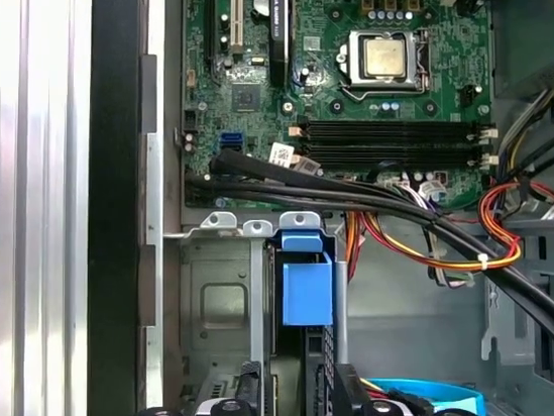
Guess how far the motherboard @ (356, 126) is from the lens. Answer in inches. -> 12.1 inches
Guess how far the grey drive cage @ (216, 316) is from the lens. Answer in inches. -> 12.3 inches
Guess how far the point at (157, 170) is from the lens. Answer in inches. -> 6.2 inches
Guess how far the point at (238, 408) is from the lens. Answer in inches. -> 4.3 inches
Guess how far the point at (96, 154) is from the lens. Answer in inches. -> 5.9 inches
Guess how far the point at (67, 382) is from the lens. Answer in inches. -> 12.3 inches
